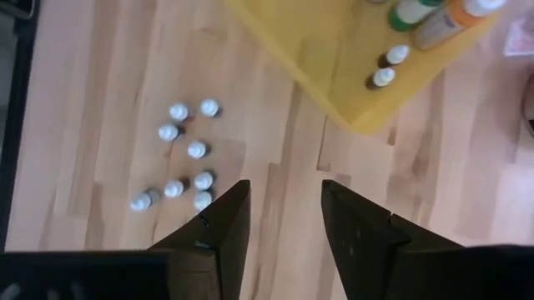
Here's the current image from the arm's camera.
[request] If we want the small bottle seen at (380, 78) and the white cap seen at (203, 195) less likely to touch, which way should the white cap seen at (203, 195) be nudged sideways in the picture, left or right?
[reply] left
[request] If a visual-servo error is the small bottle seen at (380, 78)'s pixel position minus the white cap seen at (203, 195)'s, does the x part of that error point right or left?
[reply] right
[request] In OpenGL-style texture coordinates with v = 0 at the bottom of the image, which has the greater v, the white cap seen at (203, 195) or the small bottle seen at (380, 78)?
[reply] the small bottle
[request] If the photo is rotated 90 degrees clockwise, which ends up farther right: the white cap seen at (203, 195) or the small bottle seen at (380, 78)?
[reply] the small bottle
